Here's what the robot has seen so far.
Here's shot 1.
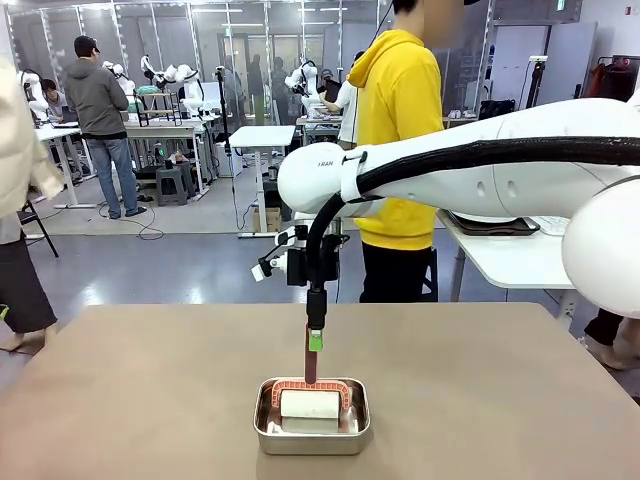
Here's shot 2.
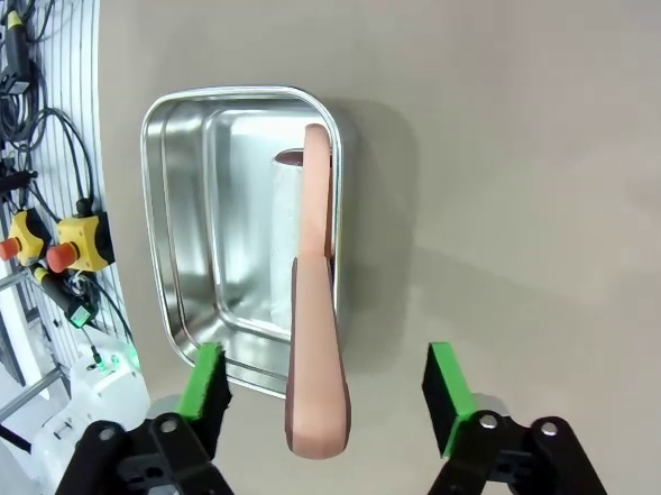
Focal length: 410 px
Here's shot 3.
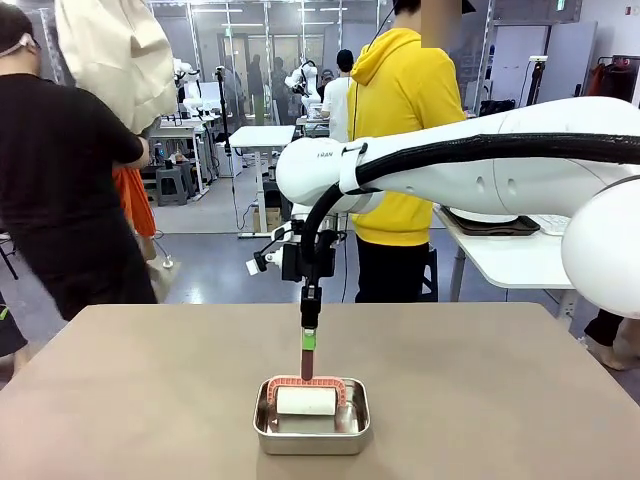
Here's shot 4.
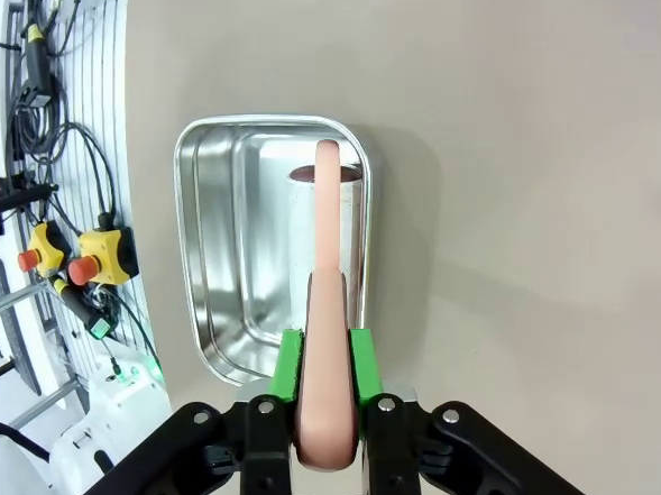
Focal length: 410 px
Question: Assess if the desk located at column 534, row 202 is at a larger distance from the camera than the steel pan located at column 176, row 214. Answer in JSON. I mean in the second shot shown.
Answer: {"result": false}

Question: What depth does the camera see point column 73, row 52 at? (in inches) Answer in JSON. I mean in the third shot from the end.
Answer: {"result_in": 19.2}

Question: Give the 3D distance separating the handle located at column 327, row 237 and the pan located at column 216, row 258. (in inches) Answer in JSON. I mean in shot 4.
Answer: {"result_in": 5.9}

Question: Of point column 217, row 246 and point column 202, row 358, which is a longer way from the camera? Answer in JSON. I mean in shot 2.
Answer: {"result": "point column 217, row 246"}

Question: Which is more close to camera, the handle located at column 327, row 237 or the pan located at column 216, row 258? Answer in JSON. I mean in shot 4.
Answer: {"result": "handle"}

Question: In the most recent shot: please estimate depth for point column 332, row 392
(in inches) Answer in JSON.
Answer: {"result_in": 4.4}

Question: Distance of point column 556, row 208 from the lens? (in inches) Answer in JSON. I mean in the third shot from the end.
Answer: {"result_in": 8.0}

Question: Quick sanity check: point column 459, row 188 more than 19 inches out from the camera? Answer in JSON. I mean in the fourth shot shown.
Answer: {"result": false}

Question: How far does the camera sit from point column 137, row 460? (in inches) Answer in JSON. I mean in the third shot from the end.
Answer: {"result_in": 3.4}

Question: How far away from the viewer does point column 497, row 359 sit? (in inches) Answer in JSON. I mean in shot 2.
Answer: {"result_in": 9.7}

